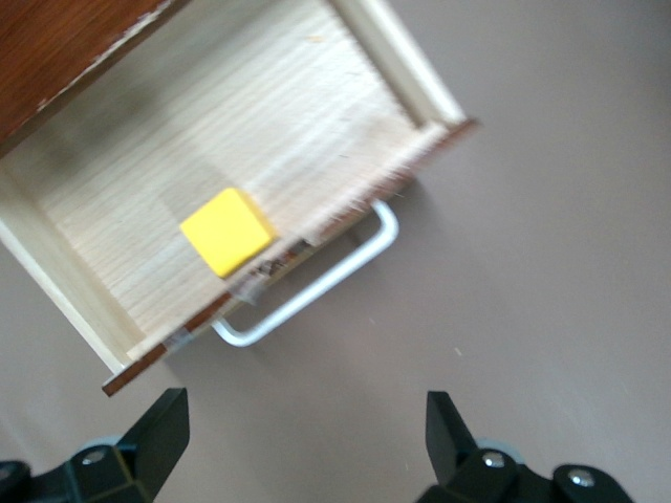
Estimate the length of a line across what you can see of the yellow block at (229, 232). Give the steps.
Real size ≈ 5.0 cm
Endpoints: (207, 202), (249, 258)
Apparent size = sqrt((249 - 207)^2 + (258 - 202)^2) = 70 px
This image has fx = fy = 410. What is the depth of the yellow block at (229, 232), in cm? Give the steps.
Distance = focal length * real size / apparent size = 410 * 5.0 / 70 = 29.3 cm
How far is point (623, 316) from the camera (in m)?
0.447
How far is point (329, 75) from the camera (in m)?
0.329
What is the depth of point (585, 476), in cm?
9.4
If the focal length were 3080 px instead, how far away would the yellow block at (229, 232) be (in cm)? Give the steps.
Distance = focal length * real size / apparent size = 3080 * 5.0 / 70 = 220.0 cm
